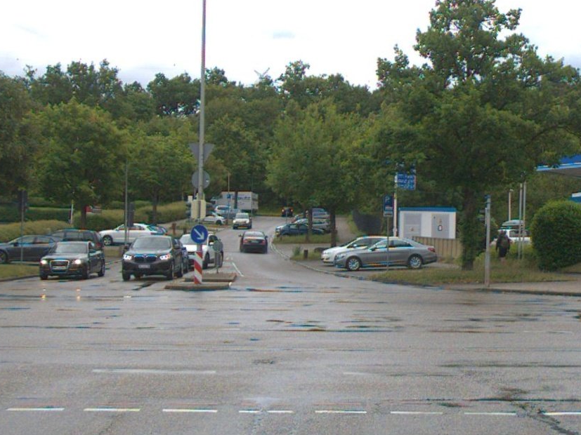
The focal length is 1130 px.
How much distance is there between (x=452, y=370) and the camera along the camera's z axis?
1390 centimetres

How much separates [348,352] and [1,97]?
109 feet

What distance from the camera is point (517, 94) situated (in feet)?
141

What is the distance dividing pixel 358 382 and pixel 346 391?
30.4 inches

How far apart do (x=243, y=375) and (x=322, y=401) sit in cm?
218

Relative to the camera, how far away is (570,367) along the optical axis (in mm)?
14082

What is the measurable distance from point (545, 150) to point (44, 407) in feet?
121

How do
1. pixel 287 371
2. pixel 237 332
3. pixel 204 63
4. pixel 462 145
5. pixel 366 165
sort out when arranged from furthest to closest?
pixel 366 165 → pixel 462 145 → pixel 204 63 → pixel 237 332 → pixel 287 371

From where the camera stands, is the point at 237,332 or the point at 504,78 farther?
the point at 504,78

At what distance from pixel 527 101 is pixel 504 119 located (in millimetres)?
2525

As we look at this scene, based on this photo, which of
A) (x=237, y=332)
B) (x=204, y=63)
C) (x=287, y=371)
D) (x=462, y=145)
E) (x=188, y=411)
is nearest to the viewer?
(x=188, y=411)

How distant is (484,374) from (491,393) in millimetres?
1554

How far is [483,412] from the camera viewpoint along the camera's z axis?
10.6 m

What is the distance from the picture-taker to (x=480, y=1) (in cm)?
4536

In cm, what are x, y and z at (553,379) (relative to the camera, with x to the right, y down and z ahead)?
(310, 182, 1314)

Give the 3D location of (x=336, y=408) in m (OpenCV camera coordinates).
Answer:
(0.44, 1.73, 10.73)

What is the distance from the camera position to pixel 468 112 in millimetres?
40358

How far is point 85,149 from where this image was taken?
67737mm

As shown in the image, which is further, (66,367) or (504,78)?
(504,78)

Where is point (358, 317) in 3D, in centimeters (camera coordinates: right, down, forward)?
(141, 197, 2337)

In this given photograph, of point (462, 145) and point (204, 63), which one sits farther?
point (462, 145)

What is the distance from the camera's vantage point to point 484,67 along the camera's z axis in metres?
44.8

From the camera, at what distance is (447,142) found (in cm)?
4623
